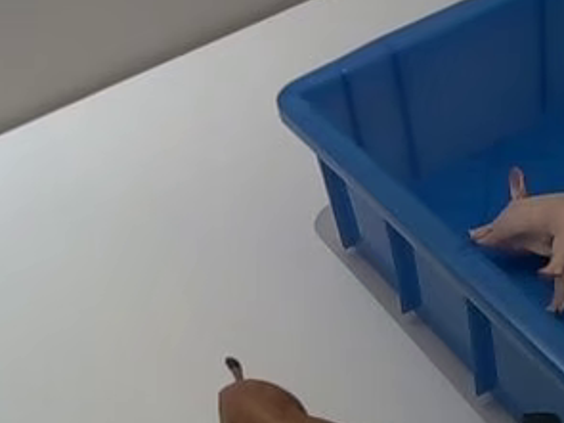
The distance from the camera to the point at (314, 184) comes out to 14.1 inches.
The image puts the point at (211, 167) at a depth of 15.3 inches.
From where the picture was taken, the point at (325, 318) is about 11.5 inches away.
